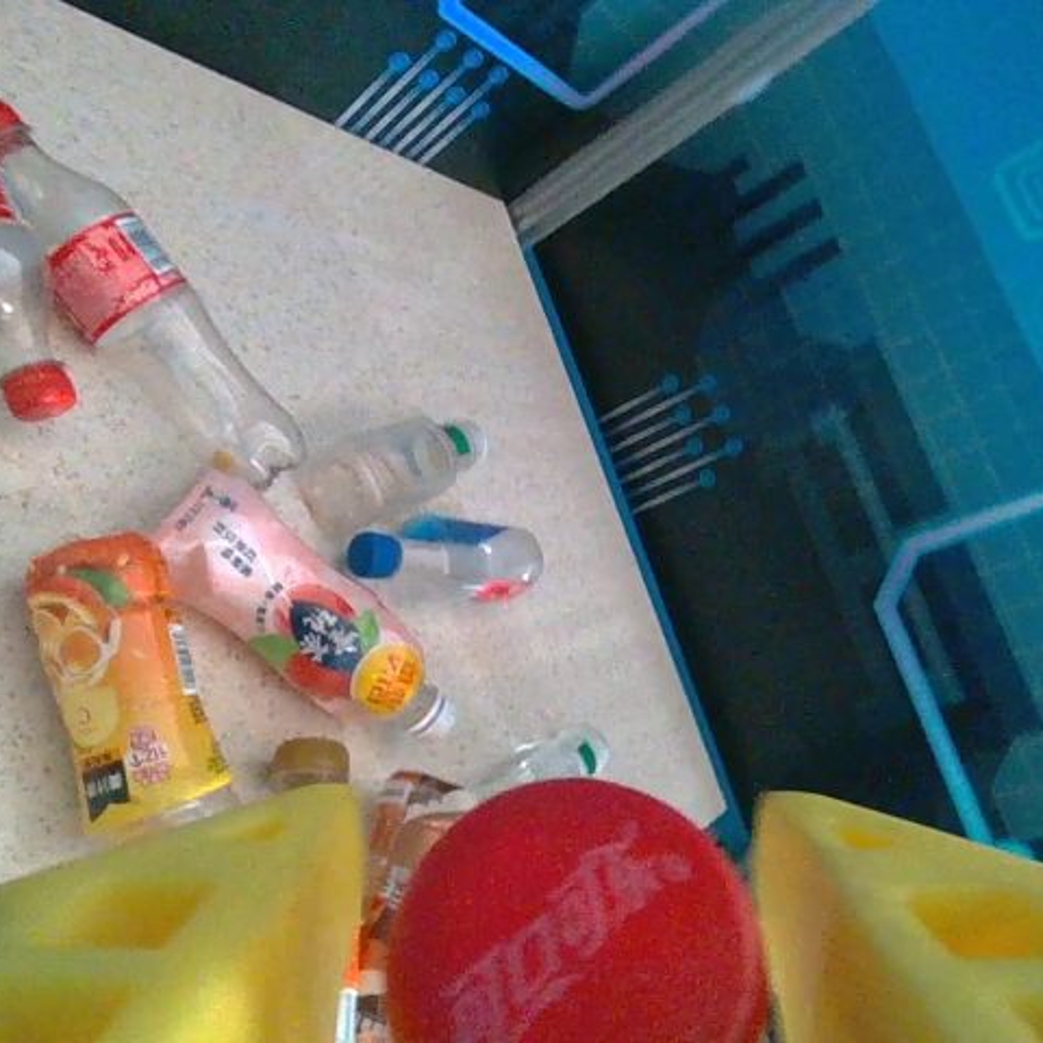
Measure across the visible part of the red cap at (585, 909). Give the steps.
Real span ≈ 3.3 cm
Edge pixels: (398, 909), (752, 909)
Span in the image = 752 − 398 = 354 px
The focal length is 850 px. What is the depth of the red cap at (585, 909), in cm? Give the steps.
Distance = focal length × real span ÷ span in the image = 850 × 3.3 ÷ 354 = 7.9 cm
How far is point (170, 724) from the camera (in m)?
0.365
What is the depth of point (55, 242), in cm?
43.2
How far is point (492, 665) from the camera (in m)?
0.643
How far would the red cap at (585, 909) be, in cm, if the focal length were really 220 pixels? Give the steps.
Distance = focal length × real span ÷ span in the image = 220 × 3.3 ÷ 354 = 2.1 cm
